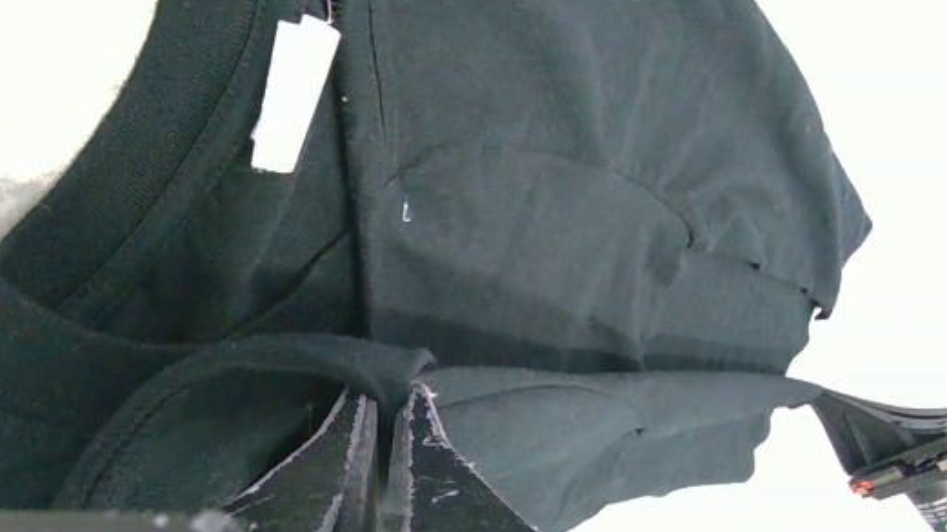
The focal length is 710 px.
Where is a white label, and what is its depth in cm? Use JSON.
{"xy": [302, 53], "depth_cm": 15.5}
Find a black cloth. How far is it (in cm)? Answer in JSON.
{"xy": [568, 184], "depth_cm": 26.5}
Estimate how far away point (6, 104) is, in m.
0.13
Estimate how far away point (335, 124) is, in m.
0.18
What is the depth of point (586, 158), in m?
0.27
